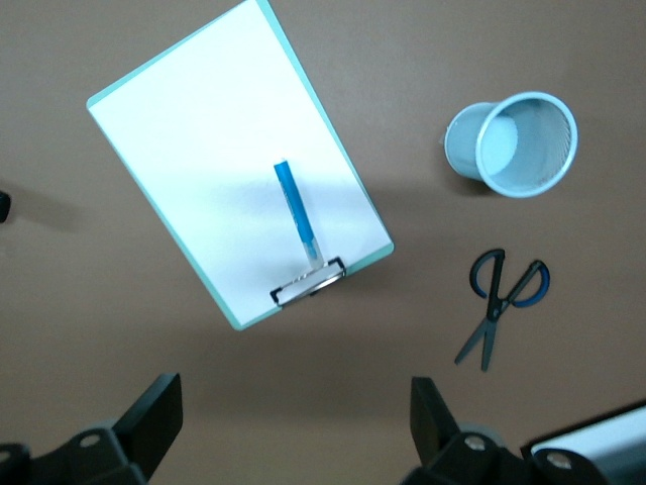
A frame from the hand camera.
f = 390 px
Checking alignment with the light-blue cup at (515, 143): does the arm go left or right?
right

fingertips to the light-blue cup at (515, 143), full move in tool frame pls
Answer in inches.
8.7 inches to the right, 5.4 inches up and 10.9 inches forward

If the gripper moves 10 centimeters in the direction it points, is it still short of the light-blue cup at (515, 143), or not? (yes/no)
yes

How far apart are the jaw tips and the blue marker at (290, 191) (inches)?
about 11.5 inches

